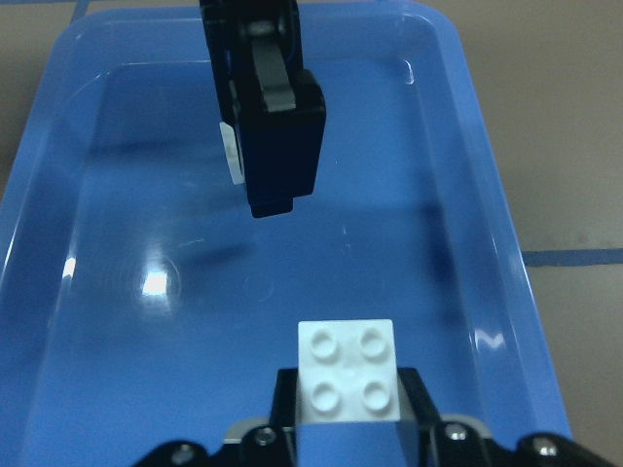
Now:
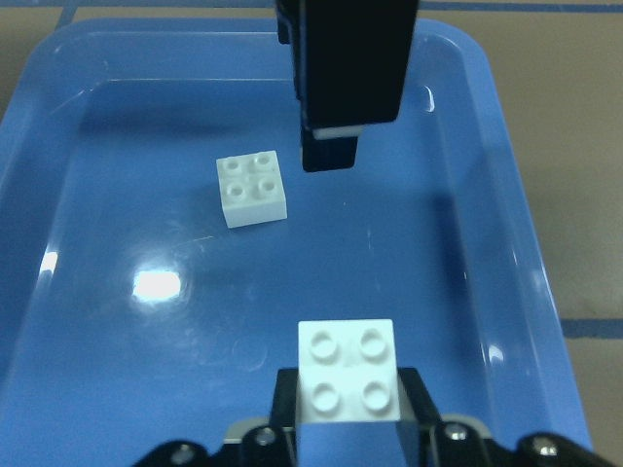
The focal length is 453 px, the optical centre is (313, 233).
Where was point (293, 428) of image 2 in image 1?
on the gripper
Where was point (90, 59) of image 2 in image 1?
[104, 46]
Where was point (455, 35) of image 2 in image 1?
[426, 14]
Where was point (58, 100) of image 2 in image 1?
[78, 83]
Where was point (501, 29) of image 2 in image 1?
[471, 10]
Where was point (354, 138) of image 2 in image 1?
moved
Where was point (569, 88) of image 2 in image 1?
[532, 58]
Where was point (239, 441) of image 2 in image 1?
on the gripper
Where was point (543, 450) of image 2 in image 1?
on the gripper
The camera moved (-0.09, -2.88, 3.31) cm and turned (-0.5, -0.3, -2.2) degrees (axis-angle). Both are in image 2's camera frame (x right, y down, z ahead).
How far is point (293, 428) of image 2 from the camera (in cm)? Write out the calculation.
Same point in image 1: it moves with the camera, so can't triangulate
Depth ~ 12.1 cm
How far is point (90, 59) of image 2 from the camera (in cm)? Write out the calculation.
Same point in image 1: (104, 46)
Lens distortion: small
With the camera's turn undone = (104, 46) rotated by (0.5, 0.3, 2.2) degrees = (114, 34)
Parallax in y = 34 - 59 = -25 px
Pixels from centre = 34 - 233 = -199 px
Depth = (focal length * move down - pixels from centre * move ahead) / parallax = (453 * (-2.88) - (-199) * 3.31) / (-25) = (-1304.64 - (-658.69)) / (-25) = -645.95 / (-25) = 25.8 cm
